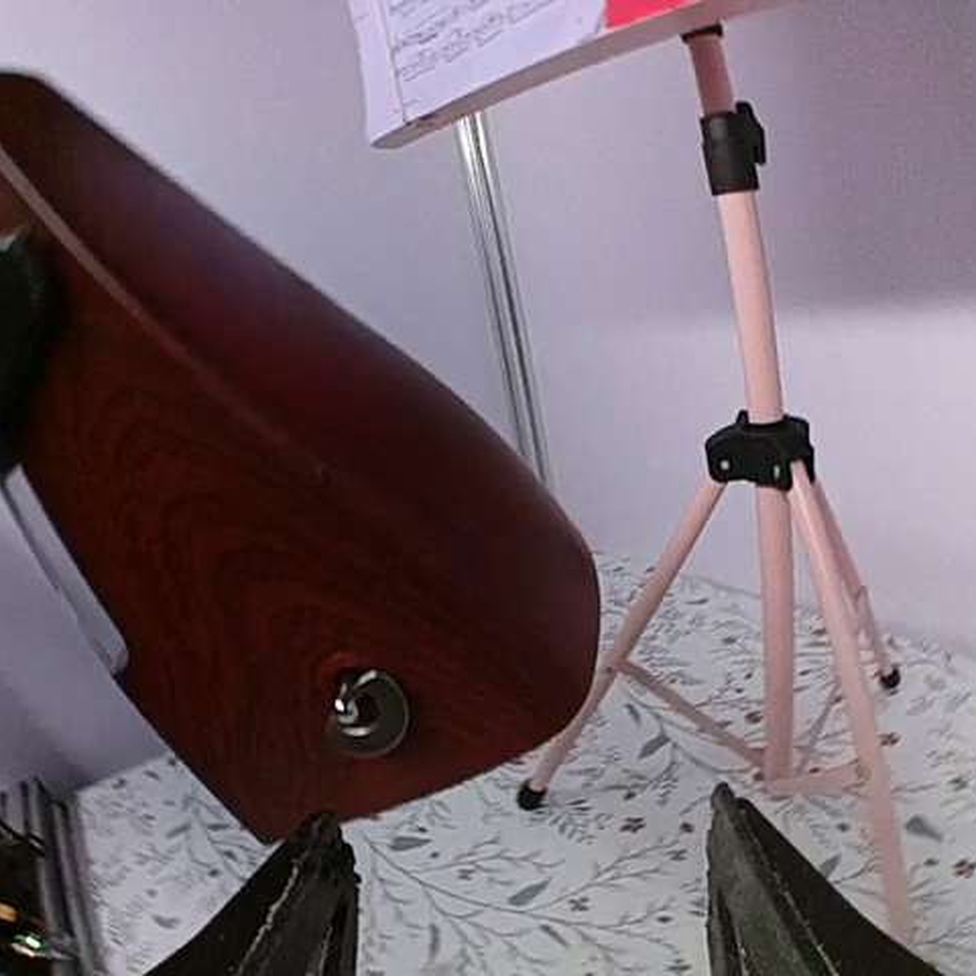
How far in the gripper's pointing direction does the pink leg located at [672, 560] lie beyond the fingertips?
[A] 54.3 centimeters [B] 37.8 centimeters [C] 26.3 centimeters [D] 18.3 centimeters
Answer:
[C] 26.3 centimeters
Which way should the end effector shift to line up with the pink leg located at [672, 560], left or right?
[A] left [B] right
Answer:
[B] right
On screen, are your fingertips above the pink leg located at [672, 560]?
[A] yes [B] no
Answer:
[B] no
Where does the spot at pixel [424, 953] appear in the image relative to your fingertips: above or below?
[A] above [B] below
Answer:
[B] below
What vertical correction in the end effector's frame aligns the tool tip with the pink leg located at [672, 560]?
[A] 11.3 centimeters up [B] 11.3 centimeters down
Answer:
[B] 11.3 centimeters down
